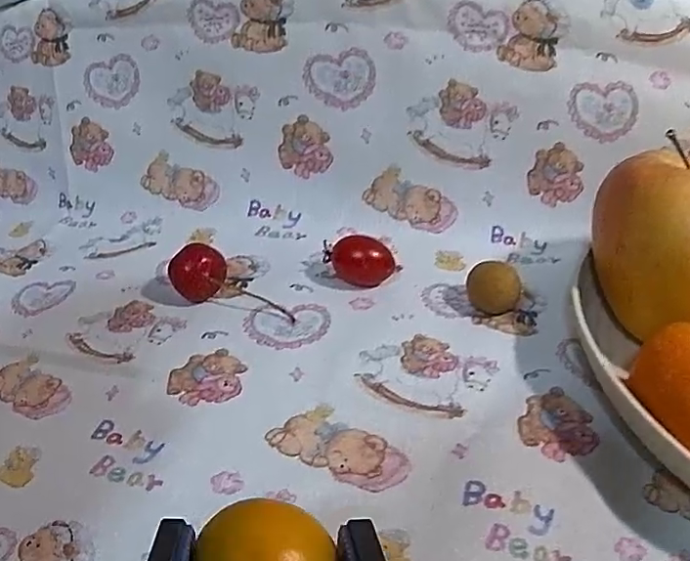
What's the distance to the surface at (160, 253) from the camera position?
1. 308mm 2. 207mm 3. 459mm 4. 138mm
1

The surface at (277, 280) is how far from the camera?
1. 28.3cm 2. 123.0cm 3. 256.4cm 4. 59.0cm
1

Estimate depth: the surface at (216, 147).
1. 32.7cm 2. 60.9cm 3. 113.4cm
1

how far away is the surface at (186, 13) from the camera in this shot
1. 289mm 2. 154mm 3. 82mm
1

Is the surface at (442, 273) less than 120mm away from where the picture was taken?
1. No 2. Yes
1

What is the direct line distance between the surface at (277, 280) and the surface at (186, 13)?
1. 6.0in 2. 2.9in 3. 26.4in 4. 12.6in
1

